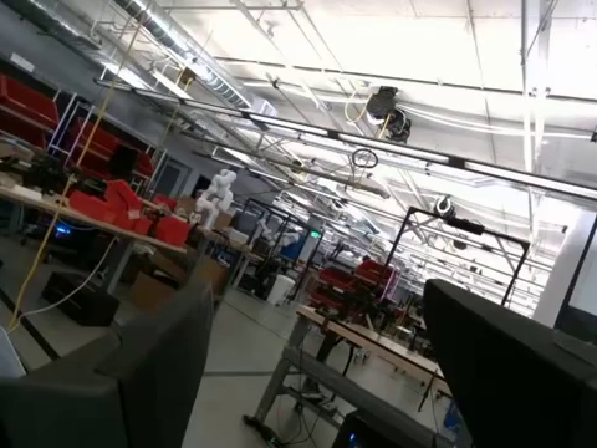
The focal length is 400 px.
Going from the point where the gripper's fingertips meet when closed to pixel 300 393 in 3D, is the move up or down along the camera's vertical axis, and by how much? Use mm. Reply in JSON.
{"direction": "down", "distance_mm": 1189}

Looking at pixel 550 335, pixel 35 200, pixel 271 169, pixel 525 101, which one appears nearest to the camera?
pixel 550 335

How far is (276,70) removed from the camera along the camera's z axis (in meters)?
4.423

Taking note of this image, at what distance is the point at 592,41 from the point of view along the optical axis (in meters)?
2.574

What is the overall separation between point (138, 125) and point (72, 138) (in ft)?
2.643

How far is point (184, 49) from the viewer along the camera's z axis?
4179mm

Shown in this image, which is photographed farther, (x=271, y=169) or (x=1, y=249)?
(x=271, y=169)

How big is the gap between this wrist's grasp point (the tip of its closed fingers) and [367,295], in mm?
2948

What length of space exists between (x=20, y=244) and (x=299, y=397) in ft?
9.249

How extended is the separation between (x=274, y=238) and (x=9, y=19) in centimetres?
356.7

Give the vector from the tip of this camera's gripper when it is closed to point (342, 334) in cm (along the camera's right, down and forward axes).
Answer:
(27.0, 67.7, 244.5)

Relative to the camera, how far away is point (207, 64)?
446.1cm

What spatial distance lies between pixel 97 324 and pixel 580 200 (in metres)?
3.523

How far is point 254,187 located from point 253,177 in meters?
0.132

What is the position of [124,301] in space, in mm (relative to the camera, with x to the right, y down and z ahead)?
(-1564, 700, 3527)

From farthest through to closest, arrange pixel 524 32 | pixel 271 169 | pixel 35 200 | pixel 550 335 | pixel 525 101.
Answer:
pixel 271 169, pixel 525 101, pixel 524 32, pixel 35 200, pixel 550 335

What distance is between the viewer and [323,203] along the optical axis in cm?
510.3

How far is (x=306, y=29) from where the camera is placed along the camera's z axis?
356.8cm

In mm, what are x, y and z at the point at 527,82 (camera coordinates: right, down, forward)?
(1564, -965, 2818)

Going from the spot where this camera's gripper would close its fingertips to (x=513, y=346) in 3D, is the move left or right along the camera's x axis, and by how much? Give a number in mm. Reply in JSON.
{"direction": "right", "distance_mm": 33}

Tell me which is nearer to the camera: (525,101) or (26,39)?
(525,101)

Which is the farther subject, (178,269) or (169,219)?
(178,269)

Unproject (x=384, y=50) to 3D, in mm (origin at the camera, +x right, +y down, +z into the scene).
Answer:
(727, -1471, 3449)

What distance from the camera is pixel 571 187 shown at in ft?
8.784

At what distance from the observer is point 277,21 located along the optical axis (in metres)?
3.603

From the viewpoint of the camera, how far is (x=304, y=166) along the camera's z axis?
498.8cm

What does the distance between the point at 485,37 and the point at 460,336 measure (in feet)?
11.007
